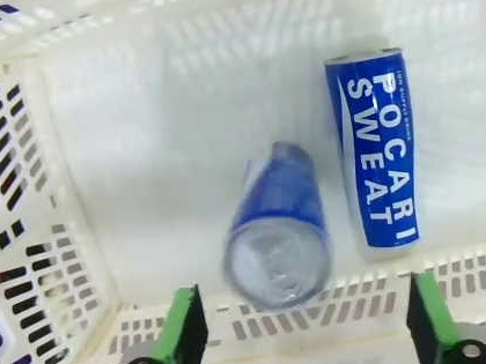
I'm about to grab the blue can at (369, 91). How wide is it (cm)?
about 4.6 centimeters
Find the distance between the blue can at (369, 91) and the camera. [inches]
about 9.9 inches
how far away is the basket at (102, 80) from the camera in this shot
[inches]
about 11.4 inches
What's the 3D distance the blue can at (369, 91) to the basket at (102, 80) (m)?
about 0.196 meters
